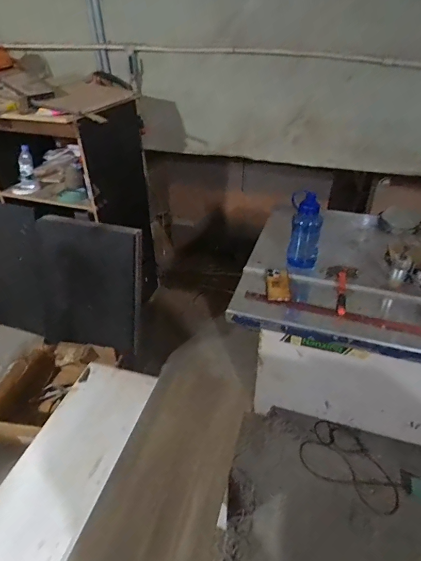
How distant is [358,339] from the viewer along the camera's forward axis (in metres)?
1.01

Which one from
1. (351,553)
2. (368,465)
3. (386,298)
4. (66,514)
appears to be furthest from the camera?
(368,465)

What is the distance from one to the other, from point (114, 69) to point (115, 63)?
4.1 cm

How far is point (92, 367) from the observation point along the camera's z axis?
1018mm

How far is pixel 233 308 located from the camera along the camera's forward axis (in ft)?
3.79

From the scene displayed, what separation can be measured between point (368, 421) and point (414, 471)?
0.868 feet

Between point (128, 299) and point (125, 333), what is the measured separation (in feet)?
0.71

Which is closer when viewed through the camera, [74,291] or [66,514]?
[66,514]

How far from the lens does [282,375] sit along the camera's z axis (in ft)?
5.24

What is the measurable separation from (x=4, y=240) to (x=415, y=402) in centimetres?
225.2

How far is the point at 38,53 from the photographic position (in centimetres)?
206.2

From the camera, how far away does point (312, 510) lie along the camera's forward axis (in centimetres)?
138.4

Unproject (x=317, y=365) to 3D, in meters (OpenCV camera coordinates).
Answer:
(0.439, 0.348, 1.485)

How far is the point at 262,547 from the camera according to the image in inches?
51.78

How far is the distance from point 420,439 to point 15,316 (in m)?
2.30

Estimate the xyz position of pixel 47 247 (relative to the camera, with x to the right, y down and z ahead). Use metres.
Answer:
(-0.942, -0.190, 2.092)

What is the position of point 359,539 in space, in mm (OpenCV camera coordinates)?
(551, 956, 1334)

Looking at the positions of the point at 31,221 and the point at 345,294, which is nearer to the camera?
the point at 345,294

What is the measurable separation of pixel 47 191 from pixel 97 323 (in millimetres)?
797

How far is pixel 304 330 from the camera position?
1084 millimetres

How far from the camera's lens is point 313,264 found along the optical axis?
1350 millimetres

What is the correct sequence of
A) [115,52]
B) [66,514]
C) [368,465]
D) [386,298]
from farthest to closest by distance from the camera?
[115,52], [368,465], [386,298], [66,514]

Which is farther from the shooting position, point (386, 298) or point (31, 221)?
point (31, 221)
